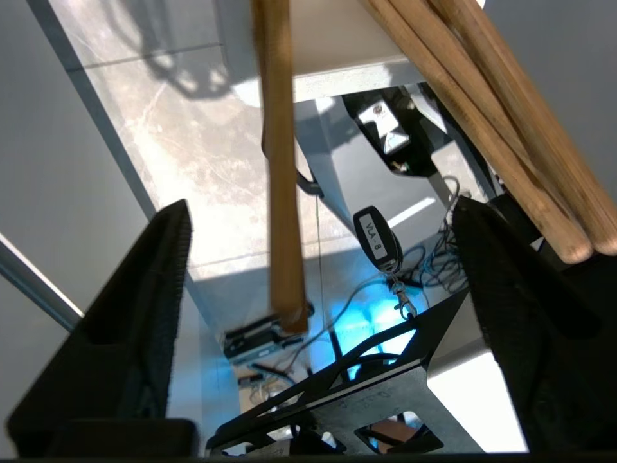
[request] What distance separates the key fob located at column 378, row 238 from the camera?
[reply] Estimated at 36.6 cm.
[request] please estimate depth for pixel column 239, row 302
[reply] 133.0 cm, roughly.
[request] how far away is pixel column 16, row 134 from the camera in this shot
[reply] About 41.6 cm.
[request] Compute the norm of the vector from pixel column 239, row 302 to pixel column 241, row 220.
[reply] Best guess: 39.2 cm.
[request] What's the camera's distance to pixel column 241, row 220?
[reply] Somewhere near 103.6 cm.
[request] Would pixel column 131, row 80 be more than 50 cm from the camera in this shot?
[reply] yes
